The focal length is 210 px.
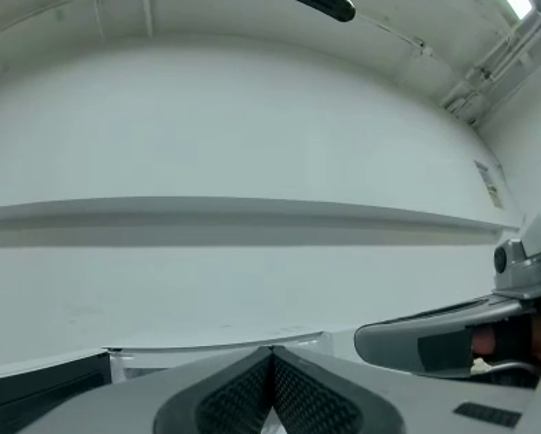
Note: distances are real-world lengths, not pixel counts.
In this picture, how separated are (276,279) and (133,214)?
2.213ft

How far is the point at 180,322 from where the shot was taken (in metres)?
0.675

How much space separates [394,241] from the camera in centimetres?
108.2

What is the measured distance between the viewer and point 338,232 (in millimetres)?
1005

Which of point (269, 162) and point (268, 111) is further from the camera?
point (268, 111)

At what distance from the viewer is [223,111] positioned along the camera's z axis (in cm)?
95.5

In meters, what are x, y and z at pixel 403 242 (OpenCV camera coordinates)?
(0.779, 0.129, 1.097)

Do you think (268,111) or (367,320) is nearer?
(367,320)

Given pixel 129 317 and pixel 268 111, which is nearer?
pixel 129 317

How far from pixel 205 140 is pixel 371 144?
2.943ft

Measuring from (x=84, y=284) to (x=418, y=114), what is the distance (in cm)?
253.5

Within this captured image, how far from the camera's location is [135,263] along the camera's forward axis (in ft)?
2.371

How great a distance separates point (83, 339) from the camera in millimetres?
539

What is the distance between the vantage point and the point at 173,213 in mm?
829

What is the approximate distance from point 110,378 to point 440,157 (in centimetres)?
204.6

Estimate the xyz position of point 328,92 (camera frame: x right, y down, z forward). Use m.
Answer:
(0.374, -0.814, 1.255)

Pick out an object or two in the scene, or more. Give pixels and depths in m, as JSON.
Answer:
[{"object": "white wall", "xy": [210, 132], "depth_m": 0.883}]

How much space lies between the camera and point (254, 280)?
811 millimetres
